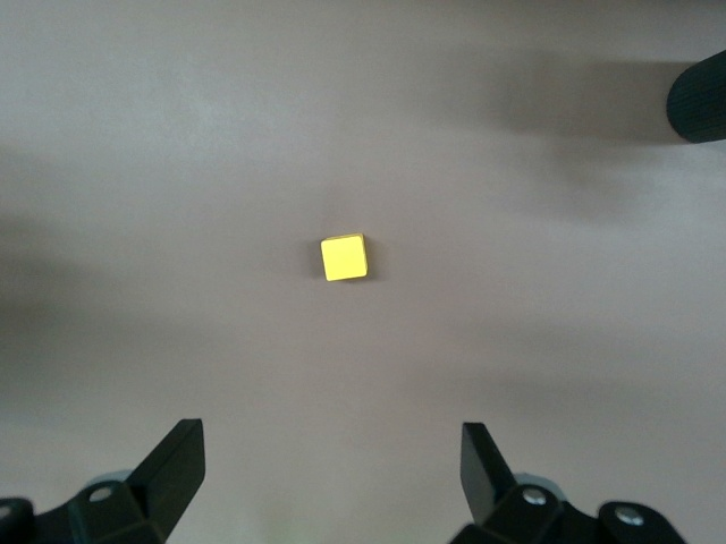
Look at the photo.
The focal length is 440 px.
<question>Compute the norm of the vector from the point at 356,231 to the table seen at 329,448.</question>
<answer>12.4 inches</answer>
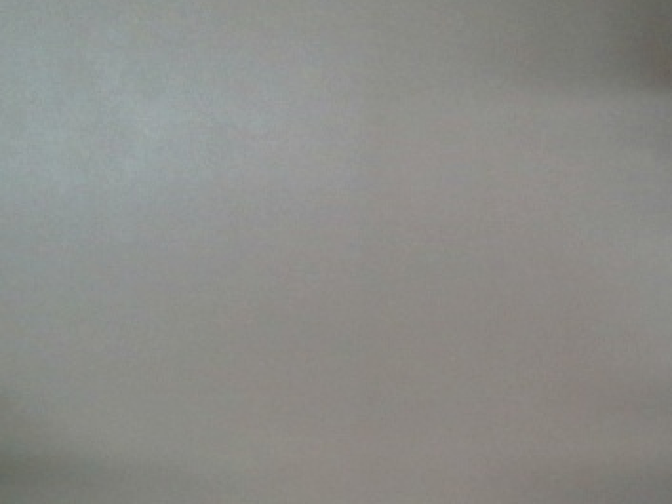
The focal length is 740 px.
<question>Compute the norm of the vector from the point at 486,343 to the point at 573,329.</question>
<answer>2.7 inches</answer>
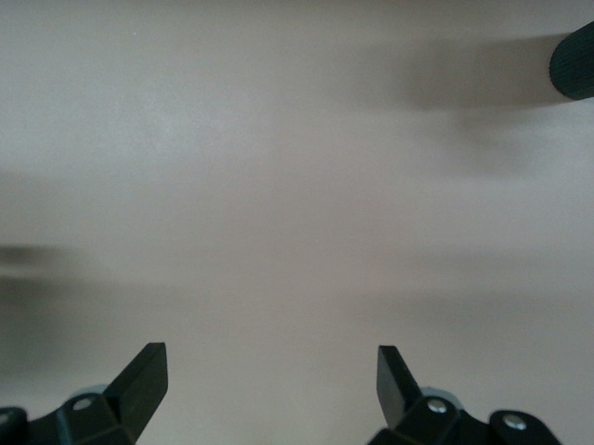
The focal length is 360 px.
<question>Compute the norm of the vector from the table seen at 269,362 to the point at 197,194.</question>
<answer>12.1 inches</answer>
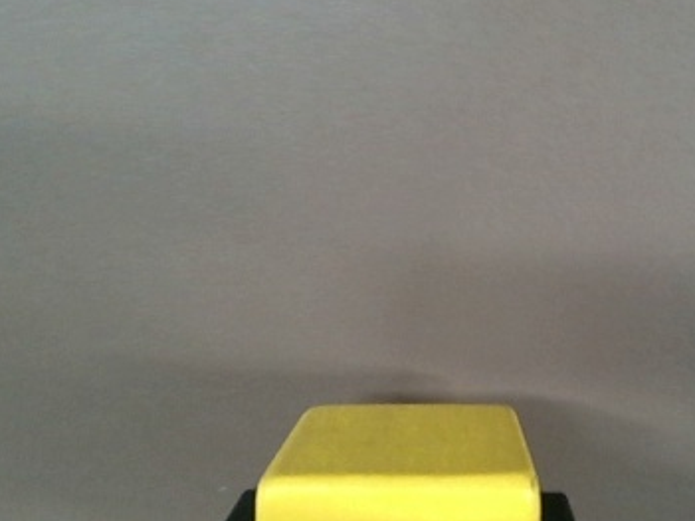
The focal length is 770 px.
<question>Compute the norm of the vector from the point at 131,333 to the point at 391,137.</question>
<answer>3.5 inches</answer>
